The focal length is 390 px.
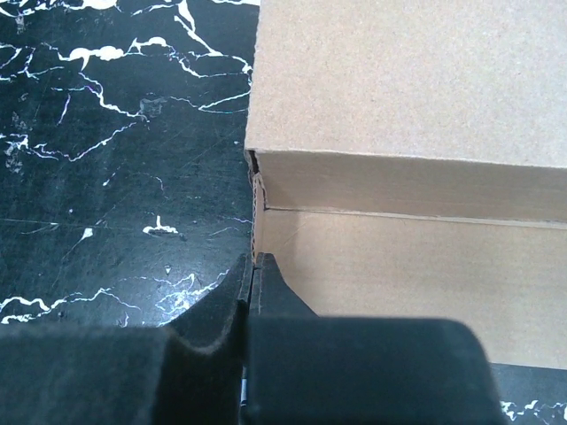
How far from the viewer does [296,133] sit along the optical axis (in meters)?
0.12

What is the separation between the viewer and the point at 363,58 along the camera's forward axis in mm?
125

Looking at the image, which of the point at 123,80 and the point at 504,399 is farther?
the point at 123,80

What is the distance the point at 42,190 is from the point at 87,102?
5.0cm

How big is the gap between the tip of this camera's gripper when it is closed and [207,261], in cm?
3.4

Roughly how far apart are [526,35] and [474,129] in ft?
0.13

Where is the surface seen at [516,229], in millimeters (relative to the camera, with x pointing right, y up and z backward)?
(102, -8, -169)

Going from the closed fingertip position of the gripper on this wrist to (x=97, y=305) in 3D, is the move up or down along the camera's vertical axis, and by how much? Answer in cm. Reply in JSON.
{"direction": "down", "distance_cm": 2.3}

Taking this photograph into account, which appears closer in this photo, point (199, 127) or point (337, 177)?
point (337, 177)

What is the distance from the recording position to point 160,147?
0.19 metres

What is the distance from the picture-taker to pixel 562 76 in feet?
0.40

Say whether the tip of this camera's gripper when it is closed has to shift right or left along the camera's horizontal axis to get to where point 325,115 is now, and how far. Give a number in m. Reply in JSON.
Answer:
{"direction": "right", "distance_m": 0.024}

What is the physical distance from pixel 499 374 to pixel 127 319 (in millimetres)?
161

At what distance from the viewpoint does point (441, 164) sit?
0.391 feet

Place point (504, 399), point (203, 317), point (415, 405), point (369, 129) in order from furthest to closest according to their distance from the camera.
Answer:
point (504, 399) > point (369, 129) > point (203, 317) > point (415, 405)

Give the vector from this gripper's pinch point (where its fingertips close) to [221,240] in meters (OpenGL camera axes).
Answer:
(-0.018, 0.006, -0.027)

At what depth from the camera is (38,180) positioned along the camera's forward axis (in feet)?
0.61

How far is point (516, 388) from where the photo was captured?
0.16m

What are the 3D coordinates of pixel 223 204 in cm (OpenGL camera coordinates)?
(-2.8, 0.4, -18.0)

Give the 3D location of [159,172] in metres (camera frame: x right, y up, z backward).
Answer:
(-0.060, 0.019, -0.185)

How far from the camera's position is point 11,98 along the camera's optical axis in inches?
7.74

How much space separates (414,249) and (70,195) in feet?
0.53

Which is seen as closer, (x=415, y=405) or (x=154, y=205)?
(x=415, y=405)

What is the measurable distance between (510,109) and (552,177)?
0.03 m

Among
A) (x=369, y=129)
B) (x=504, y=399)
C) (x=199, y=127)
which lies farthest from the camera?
(x=199, y=127)

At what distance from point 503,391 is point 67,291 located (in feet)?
0.64

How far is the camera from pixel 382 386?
0.099 ft
